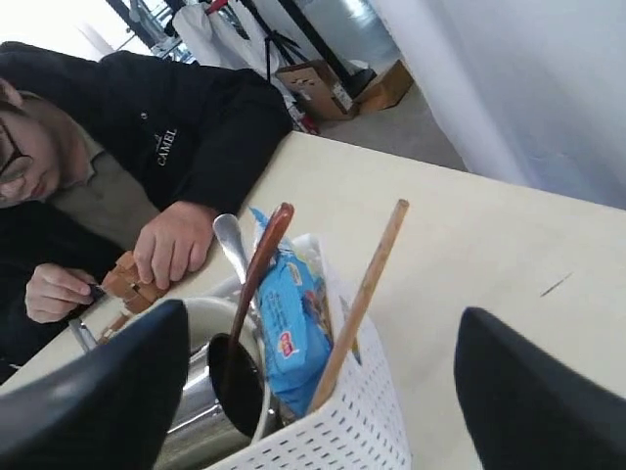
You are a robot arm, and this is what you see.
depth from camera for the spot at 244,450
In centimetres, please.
It's about 22.5 centimetres away.

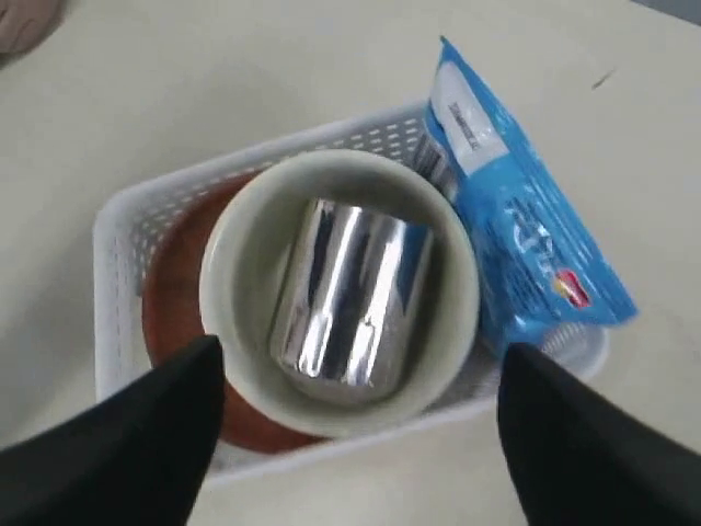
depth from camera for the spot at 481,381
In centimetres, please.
It's about 29.5 centimetres away.

